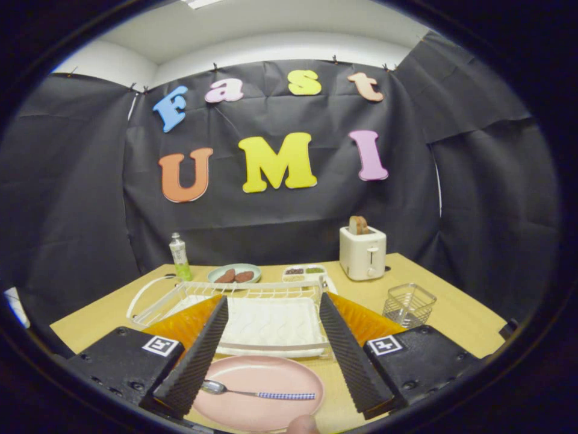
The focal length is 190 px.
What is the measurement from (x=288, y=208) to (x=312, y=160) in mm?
291

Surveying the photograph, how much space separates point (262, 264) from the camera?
908 mm

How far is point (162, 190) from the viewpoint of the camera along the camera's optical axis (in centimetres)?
86.3

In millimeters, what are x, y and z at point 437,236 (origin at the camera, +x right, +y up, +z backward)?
(890, -124, -895)

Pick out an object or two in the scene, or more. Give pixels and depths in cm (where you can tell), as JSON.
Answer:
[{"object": "white dish rack", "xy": [245, 311], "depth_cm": 42.5}, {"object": "pink plate", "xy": [258, 410]}, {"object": "white toaster", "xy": [362, 252], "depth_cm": 56.4}, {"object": "green bottle", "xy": [179, 257], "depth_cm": 60.5}, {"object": "green plate", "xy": [234, 274], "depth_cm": 69.7}, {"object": "wooden table", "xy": [445, 313]}]

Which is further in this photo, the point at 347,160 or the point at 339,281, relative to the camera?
the point at 347,160

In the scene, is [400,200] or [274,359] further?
[400,200]

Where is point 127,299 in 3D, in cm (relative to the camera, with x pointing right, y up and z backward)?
(-53.4, -31.5, -41.6)

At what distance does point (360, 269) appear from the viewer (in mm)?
569

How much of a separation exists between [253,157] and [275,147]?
120 millimetres

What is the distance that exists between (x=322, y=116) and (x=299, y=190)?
0.482 m

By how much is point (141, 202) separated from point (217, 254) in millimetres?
545

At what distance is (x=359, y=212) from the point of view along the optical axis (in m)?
0.916

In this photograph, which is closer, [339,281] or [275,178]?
[339,281]

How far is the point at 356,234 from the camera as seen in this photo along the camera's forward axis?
0.651 meters

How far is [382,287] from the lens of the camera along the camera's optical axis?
19.45 inches

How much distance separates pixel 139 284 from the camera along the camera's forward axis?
21.64 inches

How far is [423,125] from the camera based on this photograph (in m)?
0.818
